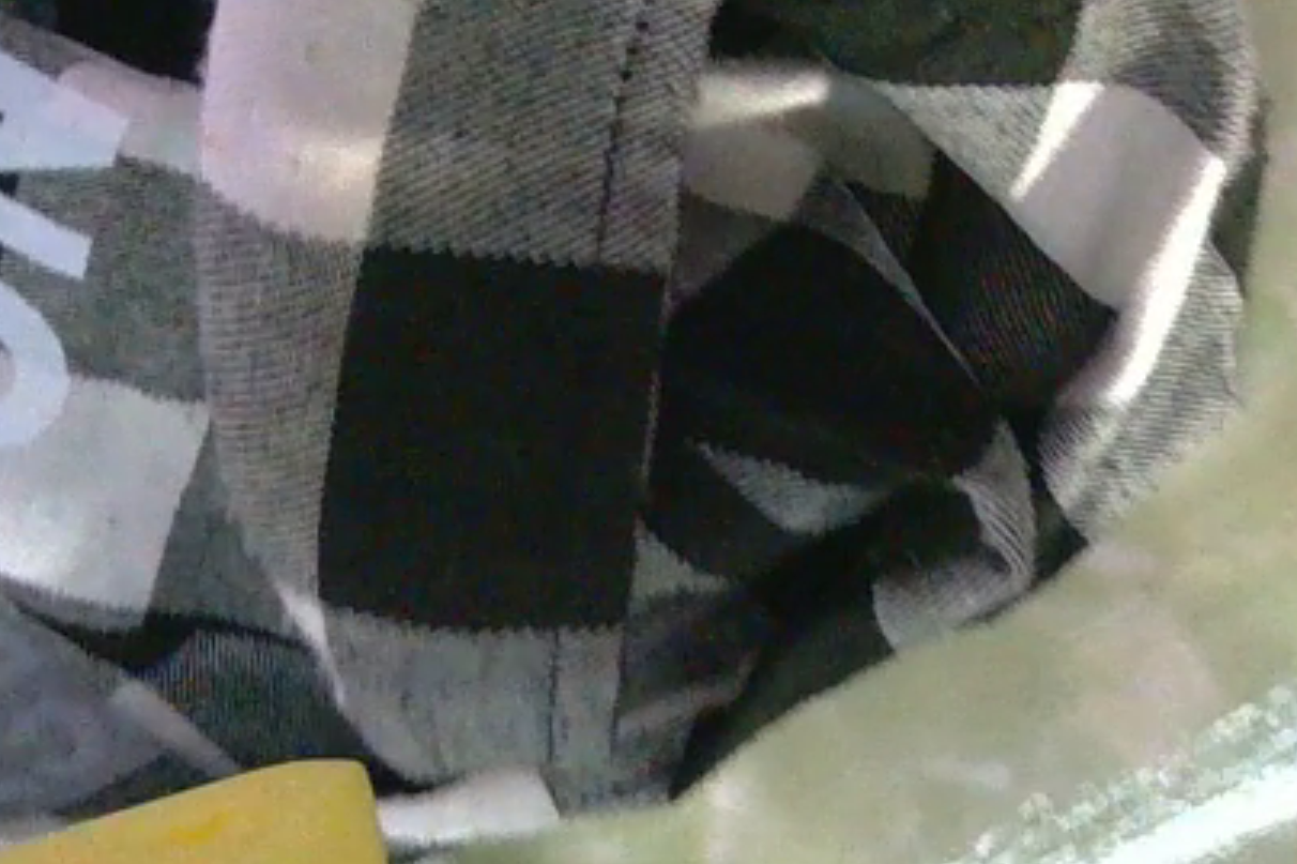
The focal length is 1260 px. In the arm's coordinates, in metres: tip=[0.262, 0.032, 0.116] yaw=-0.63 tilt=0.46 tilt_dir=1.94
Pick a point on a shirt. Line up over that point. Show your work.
Shirt: at (492, 187)
Going straight down, the gripper lands at: (1069, 491)
Error right in the picture ~ -0.039 m
Error up in the picture ~ 0.045 m
Picture right, in the arm's axes = (cos(yaw), sin(yaw)) = (cos(-0.63), sin(-0.63)) = (0.808, -0.589)
Picture up, in the arm's axes = (-sin(yaw), cos(yaw)) = (0.589, 0.808)
Move = error right * picture right + error up * picture up = -0.039 * (0.808, -0.589) + 0.045 * (0.589, 0.808) = (-0.005, 0.059) m
Target = tip + move = (0.262, 0.032) + (-0.005, 0.059) = (0.257, 0.091) m
Length of the move = sqrt((-0.005)**2 + 0.059**2) = 0.059 m
Lined up before the move (within 0.02 m)? 0.059 >= 0.02, so no
